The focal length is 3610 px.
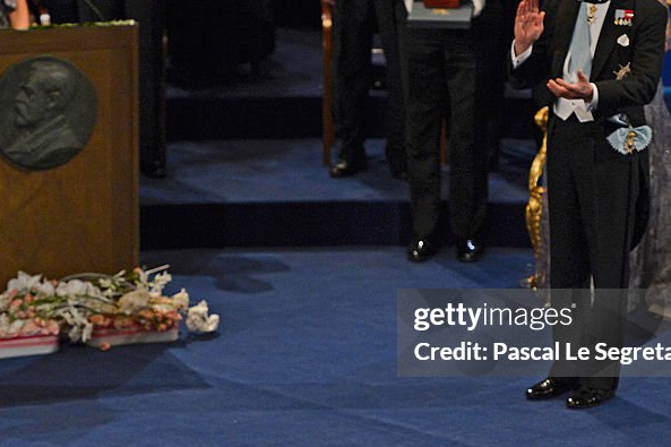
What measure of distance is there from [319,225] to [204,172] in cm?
118

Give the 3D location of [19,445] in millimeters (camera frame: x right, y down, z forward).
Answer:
(-1052, 739, 12022)

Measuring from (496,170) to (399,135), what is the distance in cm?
62

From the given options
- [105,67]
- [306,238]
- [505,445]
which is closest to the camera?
[505,445]

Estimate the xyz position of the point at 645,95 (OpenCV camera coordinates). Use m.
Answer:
(1.05, -0.43, 12.26)

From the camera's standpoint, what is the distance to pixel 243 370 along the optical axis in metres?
13.6

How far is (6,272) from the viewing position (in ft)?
46.9

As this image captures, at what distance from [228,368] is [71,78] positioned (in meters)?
1.34

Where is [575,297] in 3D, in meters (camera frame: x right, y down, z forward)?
(0.85, 0.26, 12.80)

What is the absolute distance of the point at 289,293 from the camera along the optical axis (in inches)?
619

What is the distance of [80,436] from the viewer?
480 inches

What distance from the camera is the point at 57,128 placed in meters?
14.1

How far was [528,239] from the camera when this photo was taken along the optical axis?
16.9 m

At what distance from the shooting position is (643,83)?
1225 centimetres

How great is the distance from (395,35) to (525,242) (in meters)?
1.15

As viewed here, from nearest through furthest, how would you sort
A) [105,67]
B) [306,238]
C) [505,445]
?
[505,445]
[105,67]
[306,238]

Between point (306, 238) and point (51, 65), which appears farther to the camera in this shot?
point (306, 238)

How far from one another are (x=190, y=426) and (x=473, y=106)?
3.89 m

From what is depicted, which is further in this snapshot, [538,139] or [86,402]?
[538,139]

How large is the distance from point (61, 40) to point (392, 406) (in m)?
2.23

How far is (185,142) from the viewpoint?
19285mm

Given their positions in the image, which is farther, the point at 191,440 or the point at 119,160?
the point at 119,160

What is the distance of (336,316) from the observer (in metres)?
15.0
